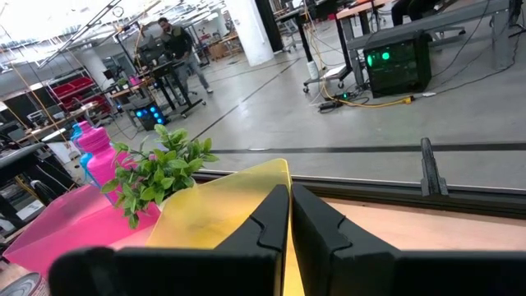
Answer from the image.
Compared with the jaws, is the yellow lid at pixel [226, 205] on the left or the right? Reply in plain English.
Compared with the jaws, the yellow lid at pixel [226, 205] is off to the left.
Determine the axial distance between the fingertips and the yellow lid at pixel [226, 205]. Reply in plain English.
Ignoring sideways offset, the yellow lid at pixel [226, 205] is ahead of the fingertips along the tool axis by 9.3 inches.
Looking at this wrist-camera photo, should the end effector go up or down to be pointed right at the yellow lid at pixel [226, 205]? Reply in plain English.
In my own camera frame, to point at the yellow lid at pixel [226, 205] I have to go down.
